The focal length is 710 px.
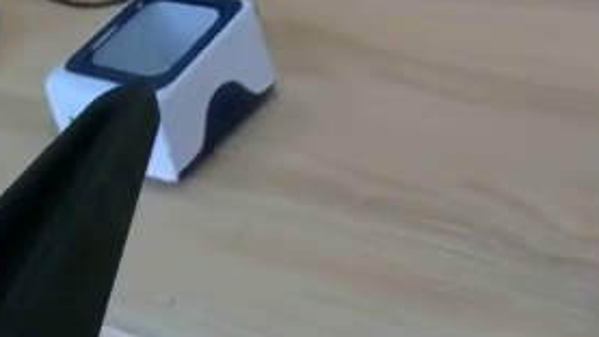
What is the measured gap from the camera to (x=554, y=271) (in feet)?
1.108

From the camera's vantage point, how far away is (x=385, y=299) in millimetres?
347

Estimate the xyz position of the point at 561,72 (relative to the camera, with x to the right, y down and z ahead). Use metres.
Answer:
(0.177, -0.065, 0.459)

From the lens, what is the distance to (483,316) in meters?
0.328

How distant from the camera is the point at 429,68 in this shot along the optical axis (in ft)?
1.619

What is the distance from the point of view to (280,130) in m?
0.468

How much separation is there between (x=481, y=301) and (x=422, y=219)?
0.205ft

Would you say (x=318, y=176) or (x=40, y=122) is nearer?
(x=318, y=176)

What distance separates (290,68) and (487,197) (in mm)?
199

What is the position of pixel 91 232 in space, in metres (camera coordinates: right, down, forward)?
(-0.027, 0.008, 0.097)

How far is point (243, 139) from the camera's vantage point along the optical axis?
46.6 cm

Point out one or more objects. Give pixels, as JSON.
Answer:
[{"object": "white scanner", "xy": [165, 74]}]

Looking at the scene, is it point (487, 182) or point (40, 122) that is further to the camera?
point (40, 122)

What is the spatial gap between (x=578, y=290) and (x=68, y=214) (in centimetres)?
28.9

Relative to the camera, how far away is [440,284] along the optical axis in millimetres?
347

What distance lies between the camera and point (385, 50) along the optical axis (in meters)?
0.519
